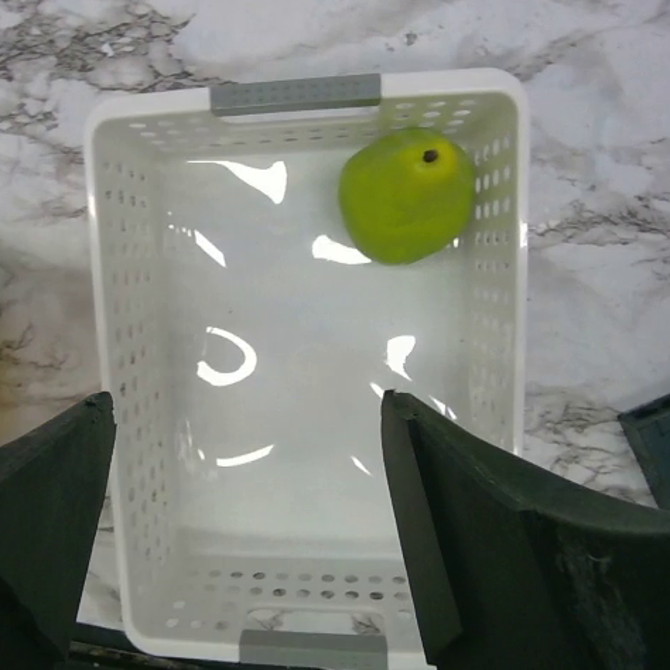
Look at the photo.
1. The white basket at <253, 341> doesn't move. Which way, right or left, does the light green fruit at <406, 188> need to travel in the image to reach it?
left
2. To put the light green fruit at <406, 188> at the white basket at <253, 341>, which way in the frame must it move? Answer with up or down.
down
